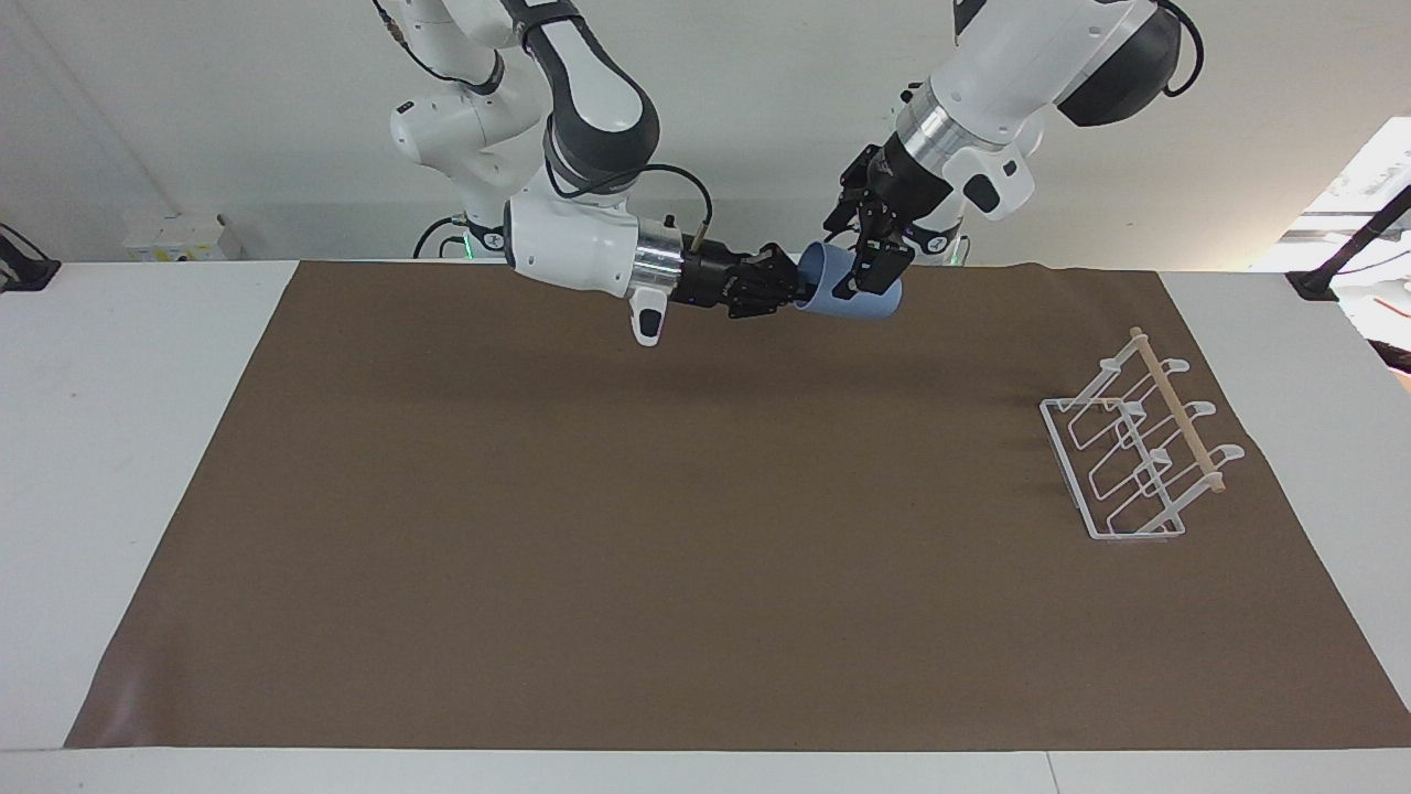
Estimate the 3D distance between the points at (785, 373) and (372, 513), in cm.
64.8
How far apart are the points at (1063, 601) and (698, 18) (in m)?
1.347
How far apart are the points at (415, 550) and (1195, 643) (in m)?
1.025
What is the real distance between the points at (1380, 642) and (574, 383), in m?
1.151
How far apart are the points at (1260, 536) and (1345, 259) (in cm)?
64.3
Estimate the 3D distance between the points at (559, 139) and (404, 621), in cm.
62.4
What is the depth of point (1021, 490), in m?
0.981
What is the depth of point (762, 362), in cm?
111.5
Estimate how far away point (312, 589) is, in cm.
88.3
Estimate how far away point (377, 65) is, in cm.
155.0
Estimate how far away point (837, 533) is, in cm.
94.4
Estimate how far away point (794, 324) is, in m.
1.165
